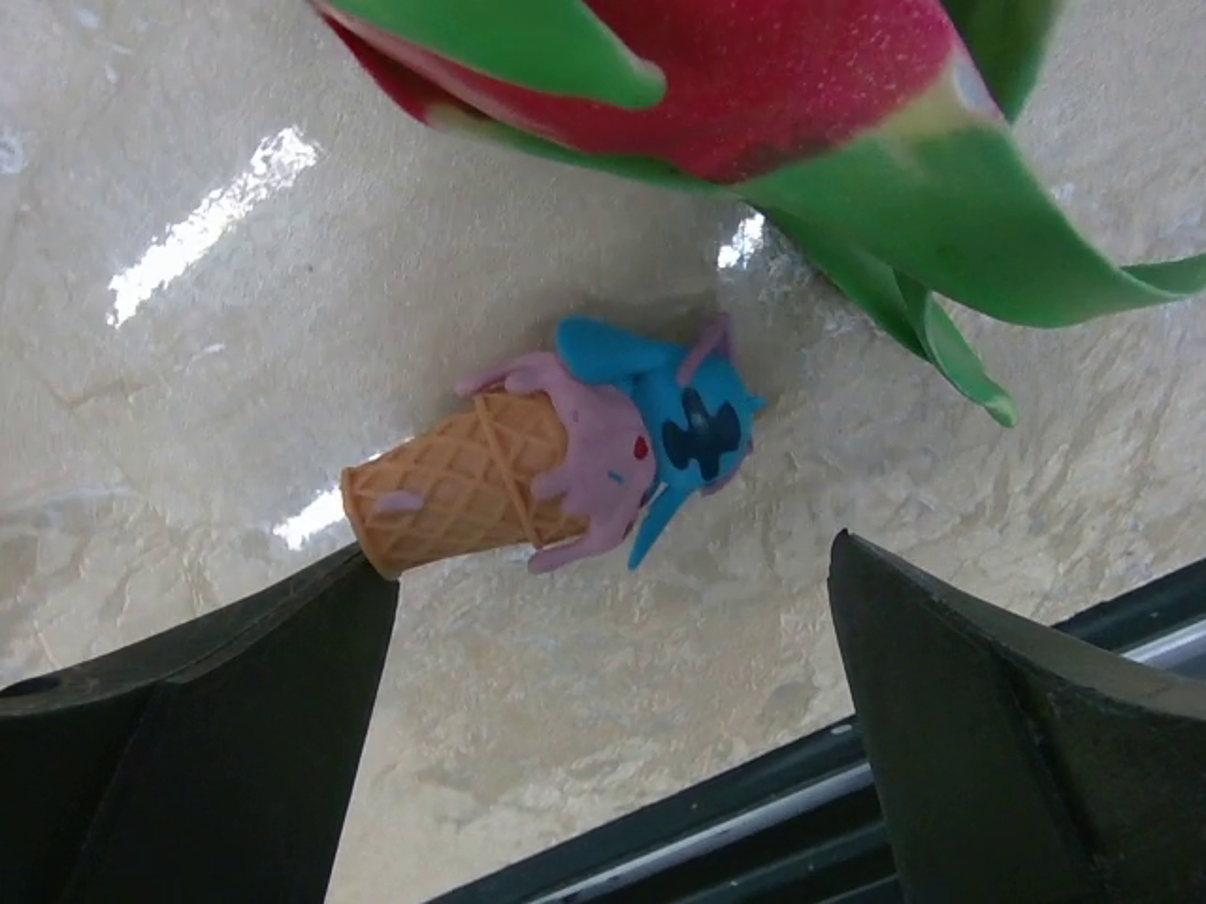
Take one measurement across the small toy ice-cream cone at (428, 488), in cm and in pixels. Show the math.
True size ~ 3.8 cm
Endpoints: (345, 508), (565, 457)
Size in pixels = sqrt((565 - 345)**2 + (508 - 457)**2) = 226 px
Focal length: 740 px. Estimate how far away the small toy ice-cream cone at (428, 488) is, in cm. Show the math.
Distance from the camera = focal length * true size / size in pixels = 740 * 3.8 / 226 = 12.4 cm
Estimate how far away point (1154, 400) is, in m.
0.154
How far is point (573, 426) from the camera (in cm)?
12.2
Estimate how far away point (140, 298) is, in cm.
14.4
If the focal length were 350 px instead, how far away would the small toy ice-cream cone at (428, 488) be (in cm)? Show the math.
Distance from the camera = focal length * true size / size in pixels = 350 * 3.8 / 226 = 5.9 cm
